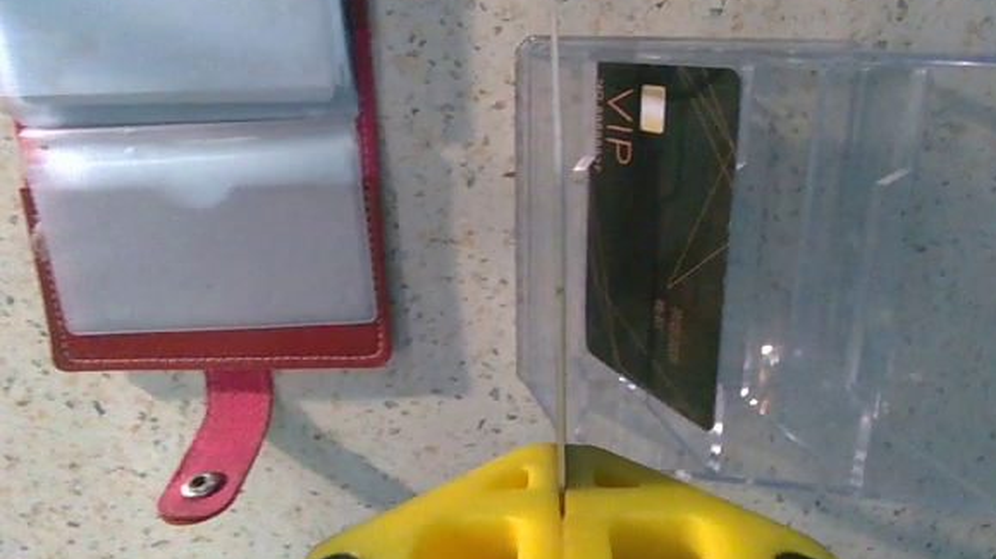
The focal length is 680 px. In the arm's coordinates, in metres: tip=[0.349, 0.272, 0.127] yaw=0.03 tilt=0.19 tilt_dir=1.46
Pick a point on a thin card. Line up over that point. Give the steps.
Thin card: pixel (559, 153)
Spot straight below the gripper: (550, 244)
Error right in the picture ≈ 0.003 m
Error up in the picture ≈ 0.027 m
Picture right, in the arm's axes = (cos(yaw), sin(yaw)) = (cos(0.03), sin(0.03)) = (1.000, 0.030)
Picture up, in the arm's axes = (-sin(yaw), cos(yaw)) = (-0.030, 1.000)
Move = error right · picture right + error up · picture up = 0.003 · (1.000, 0.030) + 0.027 · (-0.030, 1.000) = (0.002, 0.027) m
Target = tip + move = (0.349, 0.272) + (0.002, 0.027) = (0.351, 0.299) m
Length of the move = √(0.002² + 0.027²) = 0.027 m
Lined up to begin with (within 0.02 m)? 0.027 ≥ 0.02, so no
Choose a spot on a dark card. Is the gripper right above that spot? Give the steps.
Dark card: pixel (663, 239)
Spot straight below the gripper: (550, 244)
Error right in the picture ≈ 0.026 m
Error up in the picture ≈ 0.011 m
Picture right, in the arm's axes = (cos(yaw), sin(yaw)) = (cos(0.03), sin(0.03)) = (1.000, 0.030)
Picture up, in the arm's axes = (-sin(yaw), cos(yaw)) = (-0.030, 1.000)
Move = error right · picture right + error up · picture up = 0.026 · (1.000, 0.030) + 0.011 · (-0.030, 1.000) = (0.026, 0.012) m
Target = tip + move = (0.349, 0.272) + (0.026, 0.012) = (0.375, 0.284) m
Length of the move = √(0.026² + 0.012²) = 0.029 m
Lined up (within 0.02 m)? 0.029 ≥ 0.02, so no
